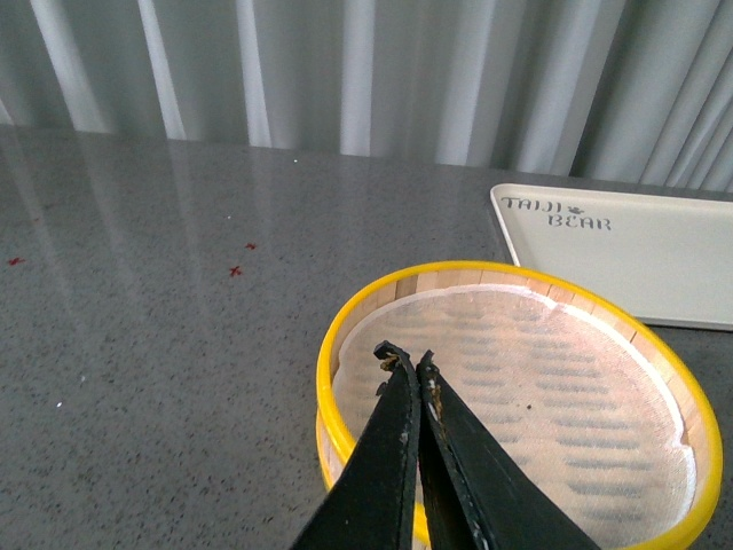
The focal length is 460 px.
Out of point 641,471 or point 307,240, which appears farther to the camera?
point 307,240

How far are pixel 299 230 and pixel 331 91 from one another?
27.1 centimetres

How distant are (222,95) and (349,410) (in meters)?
0.604

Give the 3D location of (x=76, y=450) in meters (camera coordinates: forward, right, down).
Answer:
(0.277, -0.177, 0.103)

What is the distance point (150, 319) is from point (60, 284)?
10.7 centimetres

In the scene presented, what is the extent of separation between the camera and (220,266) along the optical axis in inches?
17.52

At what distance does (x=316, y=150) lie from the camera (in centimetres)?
72.7

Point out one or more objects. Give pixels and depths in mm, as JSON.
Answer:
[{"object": "white liner", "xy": [550, 391], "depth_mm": 297}, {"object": "bamboo steamer", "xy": [345, 332], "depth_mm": 295}]

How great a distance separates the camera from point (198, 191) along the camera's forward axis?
1.902 feet

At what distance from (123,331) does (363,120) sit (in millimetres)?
452

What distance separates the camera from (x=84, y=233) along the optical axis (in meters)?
0.485

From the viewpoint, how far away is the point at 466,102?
2.091 ft

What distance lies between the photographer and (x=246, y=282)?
42.6 centimetres

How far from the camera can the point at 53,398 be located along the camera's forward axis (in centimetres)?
30.9

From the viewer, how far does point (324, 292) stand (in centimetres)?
41.8

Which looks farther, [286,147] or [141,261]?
[286,147]

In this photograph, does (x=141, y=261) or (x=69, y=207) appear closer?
(x=141, y=261)

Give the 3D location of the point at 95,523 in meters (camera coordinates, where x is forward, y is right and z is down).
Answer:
(0.243, -0.145, 0.130)
